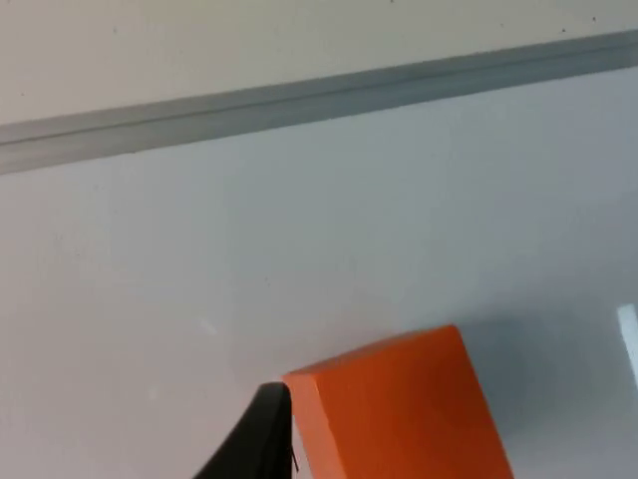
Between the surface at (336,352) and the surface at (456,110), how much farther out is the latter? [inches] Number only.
1.4
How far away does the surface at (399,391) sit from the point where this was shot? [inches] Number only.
7.0
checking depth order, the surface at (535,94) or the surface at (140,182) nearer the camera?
surface at (140,182)
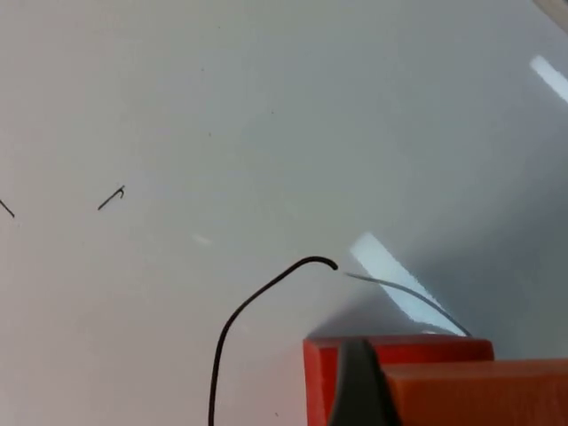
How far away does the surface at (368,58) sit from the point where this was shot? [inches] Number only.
9.0
